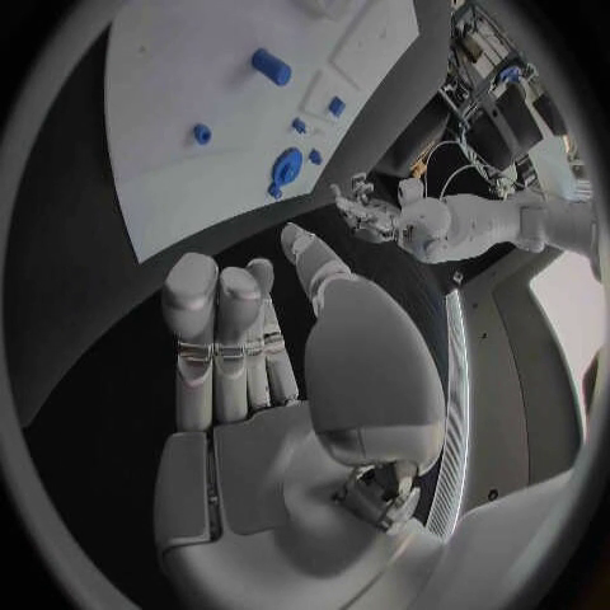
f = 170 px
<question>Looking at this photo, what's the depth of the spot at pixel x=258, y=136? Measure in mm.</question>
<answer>Approximately 167 millimetres.</answer>
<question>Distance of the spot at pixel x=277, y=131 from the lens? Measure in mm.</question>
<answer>Approximately 181 millimetres.</answer>
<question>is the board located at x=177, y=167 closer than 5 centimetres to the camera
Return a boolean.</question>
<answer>False</answer>
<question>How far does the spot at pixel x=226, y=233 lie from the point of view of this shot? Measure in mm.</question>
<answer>Approximately 290 millimetres.</answer>
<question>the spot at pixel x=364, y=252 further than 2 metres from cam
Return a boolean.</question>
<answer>False</answer>
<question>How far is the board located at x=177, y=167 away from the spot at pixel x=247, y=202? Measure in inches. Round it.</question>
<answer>Approximately 6 inches.</answer>
